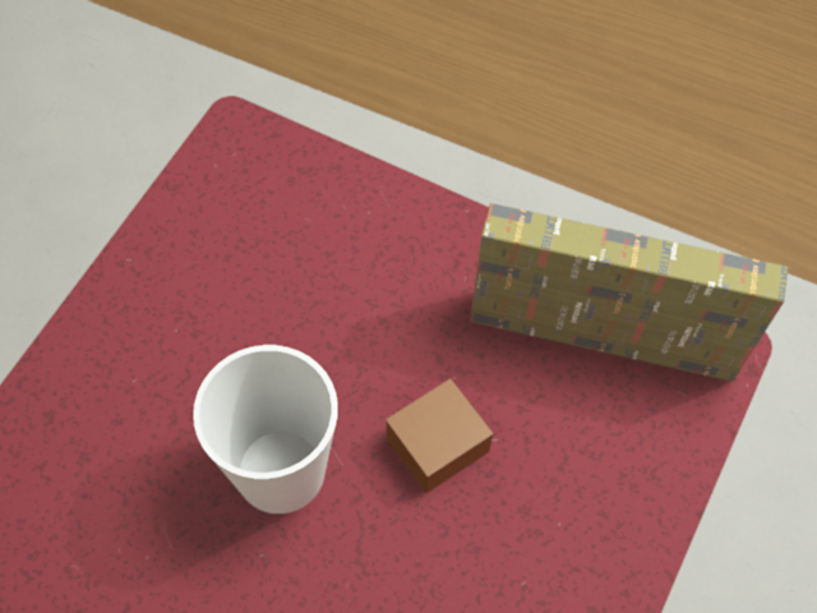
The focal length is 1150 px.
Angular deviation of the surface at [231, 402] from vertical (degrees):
7
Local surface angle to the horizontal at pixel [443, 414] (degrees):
0
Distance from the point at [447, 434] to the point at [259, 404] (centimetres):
12
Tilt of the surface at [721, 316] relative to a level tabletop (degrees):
90
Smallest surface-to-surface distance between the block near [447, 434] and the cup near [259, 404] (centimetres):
4
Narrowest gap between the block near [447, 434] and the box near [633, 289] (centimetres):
6
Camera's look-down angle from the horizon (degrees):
62
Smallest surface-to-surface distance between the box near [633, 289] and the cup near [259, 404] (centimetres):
12
